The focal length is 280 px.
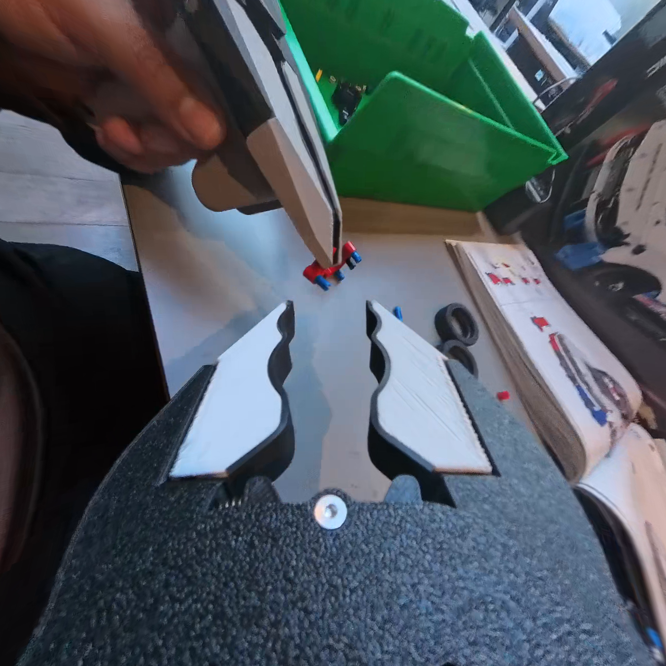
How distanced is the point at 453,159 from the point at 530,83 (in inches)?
83.31

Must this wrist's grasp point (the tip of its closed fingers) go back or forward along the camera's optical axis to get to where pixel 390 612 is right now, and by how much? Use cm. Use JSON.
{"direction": "back", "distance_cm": 11.2}

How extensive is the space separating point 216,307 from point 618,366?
45.9 cm

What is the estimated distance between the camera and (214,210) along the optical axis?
14.1 cm

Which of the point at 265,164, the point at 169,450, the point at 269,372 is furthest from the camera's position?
the point at 265,164

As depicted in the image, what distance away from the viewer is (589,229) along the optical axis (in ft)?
1.219

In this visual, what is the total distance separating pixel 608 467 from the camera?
26.8cm

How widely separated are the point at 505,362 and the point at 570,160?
1.023 ft

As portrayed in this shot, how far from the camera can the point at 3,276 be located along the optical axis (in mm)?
206

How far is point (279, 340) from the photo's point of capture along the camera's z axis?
0.104 m

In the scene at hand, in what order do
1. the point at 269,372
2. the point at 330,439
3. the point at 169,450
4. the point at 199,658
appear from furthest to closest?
the point at 330,439, the point at 269,372, the point at 169,450, the point at 199,658

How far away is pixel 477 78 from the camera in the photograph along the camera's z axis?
368 mm

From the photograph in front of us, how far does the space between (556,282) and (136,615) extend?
1.724 feet

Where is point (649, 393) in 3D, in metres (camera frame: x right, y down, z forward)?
(0.392, 0.075, 0.346)

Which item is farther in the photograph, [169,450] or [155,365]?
[155,365]

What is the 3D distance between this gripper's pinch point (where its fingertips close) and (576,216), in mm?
428

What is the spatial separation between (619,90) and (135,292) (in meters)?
0.585

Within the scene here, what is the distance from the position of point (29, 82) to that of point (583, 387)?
461mm

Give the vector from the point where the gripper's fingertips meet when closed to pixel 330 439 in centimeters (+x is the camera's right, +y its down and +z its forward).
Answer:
(-0.1, 7.8, 1.6)

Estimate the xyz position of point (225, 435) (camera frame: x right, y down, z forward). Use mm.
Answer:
(-27, 26, 70)

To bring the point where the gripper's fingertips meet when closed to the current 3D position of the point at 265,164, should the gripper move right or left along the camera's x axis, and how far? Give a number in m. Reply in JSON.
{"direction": "left", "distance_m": 0.027}

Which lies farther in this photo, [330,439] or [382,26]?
[382,26]

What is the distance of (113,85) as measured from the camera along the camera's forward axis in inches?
5.17

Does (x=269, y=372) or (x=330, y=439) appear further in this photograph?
(x=330, y=439)

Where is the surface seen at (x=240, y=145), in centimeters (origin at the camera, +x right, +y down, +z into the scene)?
(-4.1, -8.3, 12.4)

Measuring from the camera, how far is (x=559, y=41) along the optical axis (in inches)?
115.80

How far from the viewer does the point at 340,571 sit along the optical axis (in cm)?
4.4
